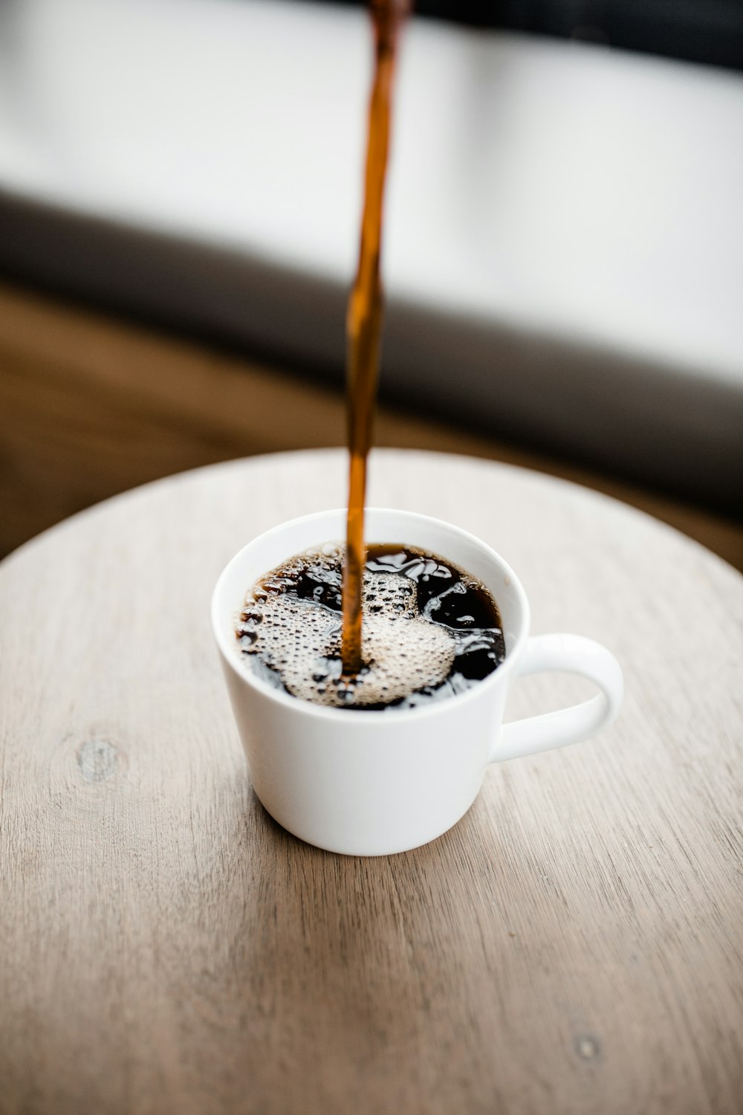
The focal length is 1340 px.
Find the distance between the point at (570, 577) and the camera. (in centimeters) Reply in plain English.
Relative to the camera, the point at (570, 577) sits at a depth of 49.0 centimeters.
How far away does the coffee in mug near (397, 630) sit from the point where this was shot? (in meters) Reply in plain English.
In camera coordinates, the coffee in mug near (397, 630) has a depth of 0.378 meters.
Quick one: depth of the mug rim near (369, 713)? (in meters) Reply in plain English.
The estimated depth of the mug rim near (369, 713) from the camera is 0.347 meters.
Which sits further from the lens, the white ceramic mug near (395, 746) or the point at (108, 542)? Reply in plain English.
Of the point at (108, 542) and the white ceramic mug near (395, 746), the more remote from the camera is the point at (108, 542).
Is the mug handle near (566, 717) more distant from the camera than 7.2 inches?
Yes
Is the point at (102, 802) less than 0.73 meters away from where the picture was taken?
Yes
